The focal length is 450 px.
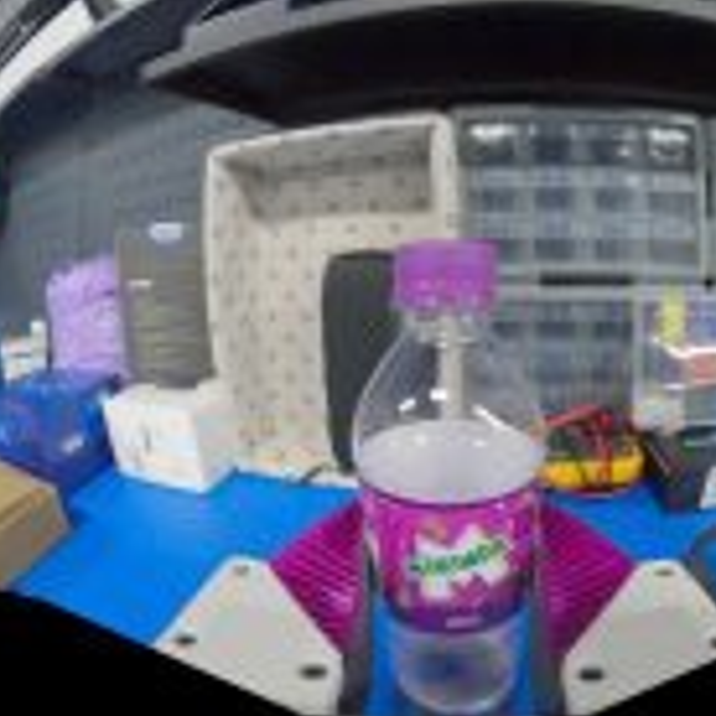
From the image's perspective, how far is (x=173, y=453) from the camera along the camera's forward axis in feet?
1.502

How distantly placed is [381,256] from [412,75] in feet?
0.884

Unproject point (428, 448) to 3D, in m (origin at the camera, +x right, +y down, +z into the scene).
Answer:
(0.016, 0.022, 0.106)

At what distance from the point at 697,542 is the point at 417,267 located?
0.246m

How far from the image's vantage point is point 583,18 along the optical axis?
261mm

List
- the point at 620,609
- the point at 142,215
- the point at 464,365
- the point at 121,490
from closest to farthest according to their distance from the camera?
1. the point at 620,609
2. the point at 464,365
3. the point at 121,490
4. the point at 142,215

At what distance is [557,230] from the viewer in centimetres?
41.4

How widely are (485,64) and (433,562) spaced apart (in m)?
0.514

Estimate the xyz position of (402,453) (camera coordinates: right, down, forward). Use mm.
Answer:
(10, 23, 109)

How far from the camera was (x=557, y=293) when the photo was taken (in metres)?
0.424

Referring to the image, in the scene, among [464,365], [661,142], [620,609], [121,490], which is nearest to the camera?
[620,609]

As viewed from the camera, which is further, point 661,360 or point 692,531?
point 661,360

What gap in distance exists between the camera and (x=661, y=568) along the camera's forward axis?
3.27 inches

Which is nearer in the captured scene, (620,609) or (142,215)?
(620,609)

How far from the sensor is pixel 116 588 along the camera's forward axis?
29.2 cm

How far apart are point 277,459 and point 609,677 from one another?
465mm

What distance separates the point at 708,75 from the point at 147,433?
0.755m

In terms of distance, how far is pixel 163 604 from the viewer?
11.14 inches

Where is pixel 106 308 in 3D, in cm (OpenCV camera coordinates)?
(-35.8, -5.9, 56.1)

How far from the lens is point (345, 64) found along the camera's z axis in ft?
1.420

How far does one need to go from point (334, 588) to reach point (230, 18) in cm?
53.5

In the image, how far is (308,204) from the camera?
0.473 metres

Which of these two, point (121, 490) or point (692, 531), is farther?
point (121, 490)
